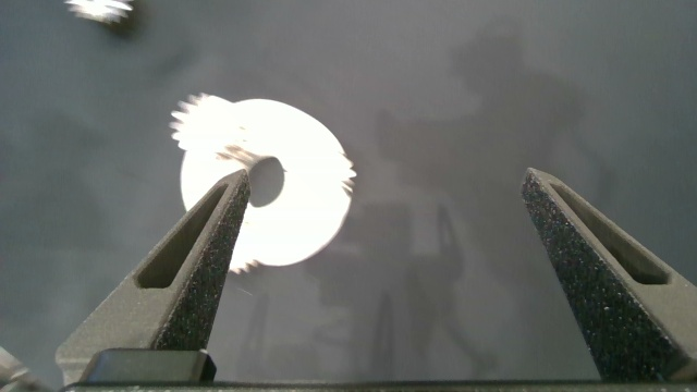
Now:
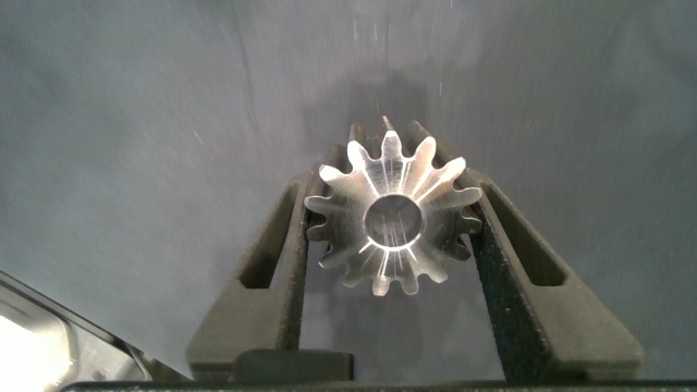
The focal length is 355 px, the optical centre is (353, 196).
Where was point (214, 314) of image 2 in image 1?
on the gripper
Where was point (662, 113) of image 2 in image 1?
[470, 324]
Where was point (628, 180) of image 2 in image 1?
[461, 361]
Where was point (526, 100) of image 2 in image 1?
[398, 318]
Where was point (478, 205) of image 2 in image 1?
on the gripper
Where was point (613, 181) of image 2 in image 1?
[453, 362]
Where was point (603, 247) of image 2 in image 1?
out of view
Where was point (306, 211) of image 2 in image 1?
on the gripper
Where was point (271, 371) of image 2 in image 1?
on the gripper
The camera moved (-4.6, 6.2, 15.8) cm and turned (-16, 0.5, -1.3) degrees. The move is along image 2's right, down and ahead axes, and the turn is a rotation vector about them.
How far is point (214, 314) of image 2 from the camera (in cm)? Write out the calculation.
Match in image 1: it moves with the camera, so can't triangulate
Estimated depth ~ 7.0 cm
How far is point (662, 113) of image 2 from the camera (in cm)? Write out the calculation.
Match in image 1: (470, 324)
Lens distortion: small
Corrected for the turn = (470, 324) rotated by (16, -0.5, 1.3) degrees = (458, 222)
Shift in x = 458 - 662 = -204 px
Pixels from centre = 458 - 353 = 105 px
Depth = (focal length * move right - pixels from centre * move ahead) / shift = (355 * (-4.6) - 105 * 15.8) / (-204) = (-1633 - 1659) / (-204) = -3292 / (-204) = 16.1 cm
